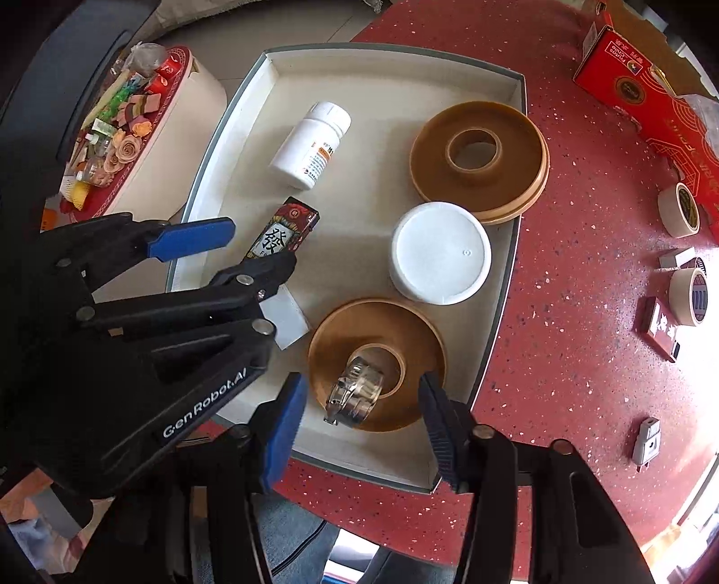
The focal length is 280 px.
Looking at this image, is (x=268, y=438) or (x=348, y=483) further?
(x=348, y=483)

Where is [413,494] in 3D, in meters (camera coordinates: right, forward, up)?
(0.039, 0.175, -0.144)

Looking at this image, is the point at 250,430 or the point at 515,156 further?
the point at 515,156

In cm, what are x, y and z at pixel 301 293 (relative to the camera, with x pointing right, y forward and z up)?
(-4.0, 17.8, 0.9)

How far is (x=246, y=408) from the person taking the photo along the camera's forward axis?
0.604ft

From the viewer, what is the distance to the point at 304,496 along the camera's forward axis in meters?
0.191

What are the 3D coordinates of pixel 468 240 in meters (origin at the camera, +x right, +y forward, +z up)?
(0.040, 0.096, 0.025)

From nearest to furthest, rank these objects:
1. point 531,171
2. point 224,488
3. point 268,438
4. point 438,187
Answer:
point 224,488 → point 268,438 → point 531,171 → point 438,187

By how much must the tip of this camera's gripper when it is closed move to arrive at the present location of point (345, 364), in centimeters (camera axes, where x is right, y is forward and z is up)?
(-1.1, 3.6, 0.2)

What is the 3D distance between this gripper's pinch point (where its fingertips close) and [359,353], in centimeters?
3.1

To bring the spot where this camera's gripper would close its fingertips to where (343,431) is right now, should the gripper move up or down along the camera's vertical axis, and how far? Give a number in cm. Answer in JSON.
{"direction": "down", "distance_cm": 5.0}

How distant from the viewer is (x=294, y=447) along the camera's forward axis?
15.8 cm

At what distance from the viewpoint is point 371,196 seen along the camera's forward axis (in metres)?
0.170

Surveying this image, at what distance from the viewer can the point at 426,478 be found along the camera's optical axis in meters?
0.148

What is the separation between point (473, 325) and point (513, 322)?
31mm

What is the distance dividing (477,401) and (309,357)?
11.4cm

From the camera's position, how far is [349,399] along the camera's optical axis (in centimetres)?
12.8

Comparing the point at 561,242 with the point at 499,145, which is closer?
the point at 499,145

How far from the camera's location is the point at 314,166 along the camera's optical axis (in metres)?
0.151

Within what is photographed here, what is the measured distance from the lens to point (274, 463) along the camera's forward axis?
0.217ft

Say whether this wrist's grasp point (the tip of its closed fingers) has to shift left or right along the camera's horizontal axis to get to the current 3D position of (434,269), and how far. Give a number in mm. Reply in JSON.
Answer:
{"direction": "right", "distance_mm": 25}

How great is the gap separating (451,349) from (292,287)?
10.9 centimetres

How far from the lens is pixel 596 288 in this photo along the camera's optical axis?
14.9cm

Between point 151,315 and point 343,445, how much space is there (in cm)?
15.2

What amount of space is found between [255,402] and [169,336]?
13.7 cm

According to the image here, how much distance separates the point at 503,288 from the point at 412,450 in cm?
12.1

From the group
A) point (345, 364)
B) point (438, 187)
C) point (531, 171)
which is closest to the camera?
point (531, 171)
